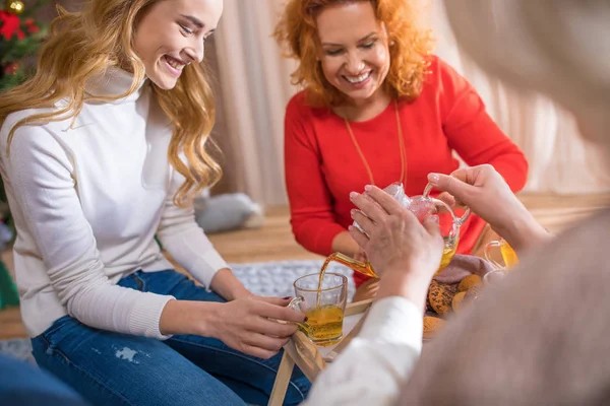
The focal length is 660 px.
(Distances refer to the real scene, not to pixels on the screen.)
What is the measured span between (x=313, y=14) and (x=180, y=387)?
1006mm

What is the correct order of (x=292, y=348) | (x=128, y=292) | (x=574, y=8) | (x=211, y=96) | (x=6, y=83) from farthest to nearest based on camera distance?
(x=6, y=83), (x=211, y=96), (x=128, y=292), (x=292, y=348), (x=574, y=8)

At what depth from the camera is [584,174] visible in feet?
10.2

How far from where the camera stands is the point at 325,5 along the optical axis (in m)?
1.70

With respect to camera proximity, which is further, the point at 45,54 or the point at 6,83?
the point at 6,83

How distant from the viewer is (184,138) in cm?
166

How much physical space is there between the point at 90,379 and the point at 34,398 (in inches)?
27.9

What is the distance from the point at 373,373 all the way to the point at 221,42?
123 inches

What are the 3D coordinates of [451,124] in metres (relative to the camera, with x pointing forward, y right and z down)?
(1.83, 0.40, -0.22)

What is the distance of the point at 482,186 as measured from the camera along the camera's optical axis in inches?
46.6

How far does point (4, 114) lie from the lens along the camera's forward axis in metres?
1.39

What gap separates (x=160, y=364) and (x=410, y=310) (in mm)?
657

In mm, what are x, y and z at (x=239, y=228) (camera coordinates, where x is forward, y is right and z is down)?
(3434, -339, 134)

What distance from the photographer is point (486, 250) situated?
1358 mm

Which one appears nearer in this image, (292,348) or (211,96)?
(292,348)

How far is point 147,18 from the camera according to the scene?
145 cm

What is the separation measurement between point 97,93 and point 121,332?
1.77 feet

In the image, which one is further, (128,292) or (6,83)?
(6,83)

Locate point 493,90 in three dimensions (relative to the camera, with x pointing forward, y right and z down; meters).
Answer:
(3.34, 0.95, -0.56)

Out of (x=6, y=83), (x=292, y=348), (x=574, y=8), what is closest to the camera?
(x=574, y=8)

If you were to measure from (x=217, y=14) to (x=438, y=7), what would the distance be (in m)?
1.83

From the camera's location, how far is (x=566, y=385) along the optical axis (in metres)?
0.53

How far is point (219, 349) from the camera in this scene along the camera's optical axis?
1.50m
